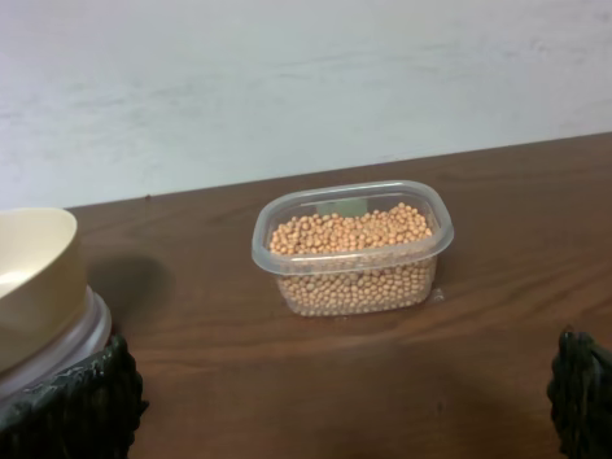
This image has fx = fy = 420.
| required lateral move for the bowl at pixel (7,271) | Left. |
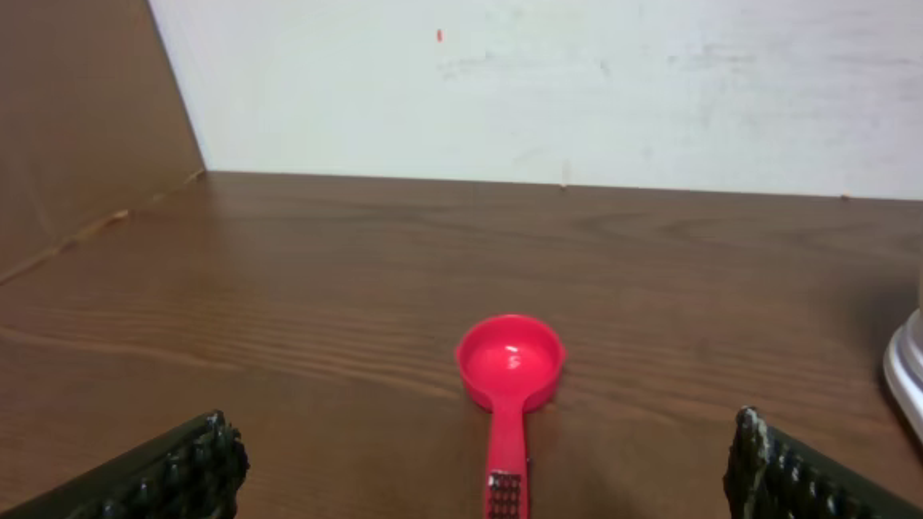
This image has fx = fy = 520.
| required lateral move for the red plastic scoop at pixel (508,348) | Right. |
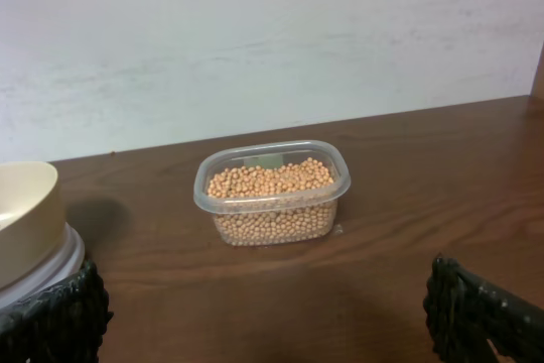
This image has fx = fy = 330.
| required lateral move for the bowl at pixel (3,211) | Left. |
